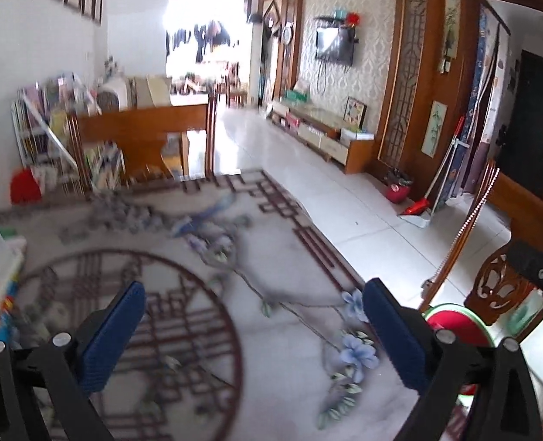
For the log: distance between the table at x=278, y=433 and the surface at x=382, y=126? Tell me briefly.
The distance is about 106.0 inches.
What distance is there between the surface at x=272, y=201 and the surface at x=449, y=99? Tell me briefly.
Just about 79.8 inches.
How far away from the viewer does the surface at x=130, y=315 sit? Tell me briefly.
About 3.8 inches.
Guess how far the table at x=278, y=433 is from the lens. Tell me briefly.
It's 9.1 inches away.
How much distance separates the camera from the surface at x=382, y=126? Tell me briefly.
Close to 94.3 inches.
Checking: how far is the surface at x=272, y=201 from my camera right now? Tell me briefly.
Roughly 24.7 inches from the viewpoint.
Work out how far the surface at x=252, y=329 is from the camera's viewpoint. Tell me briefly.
It's about 13.8 inches away.
